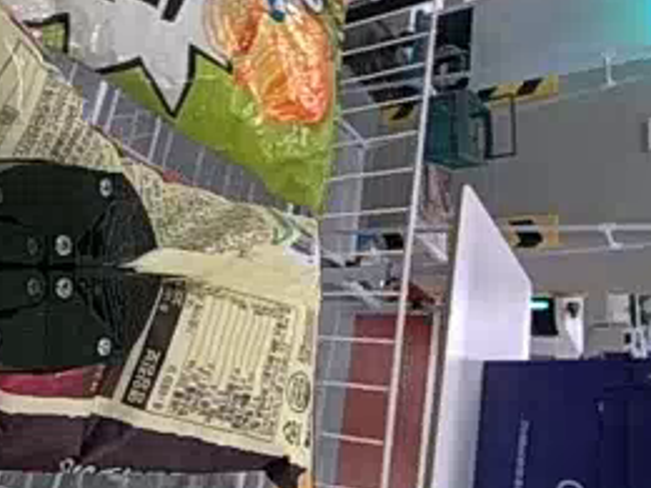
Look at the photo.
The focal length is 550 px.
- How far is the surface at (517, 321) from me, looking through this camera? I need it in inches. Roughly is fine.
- Roughly 54 in
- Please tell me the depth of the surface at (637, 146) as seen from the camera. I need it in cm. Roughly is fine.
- Roughly 193 cm
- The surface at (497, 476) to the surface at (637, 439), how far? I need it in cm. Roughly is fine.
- Roughly 26 cm
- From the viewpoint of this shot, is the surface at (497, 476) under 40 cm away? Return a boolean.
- False
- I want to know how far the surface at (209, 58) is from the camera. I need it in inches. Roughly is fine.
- Roughly 11 in
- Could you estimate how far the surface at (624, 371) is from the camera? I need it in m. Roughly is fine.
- Roughly 0.95 m
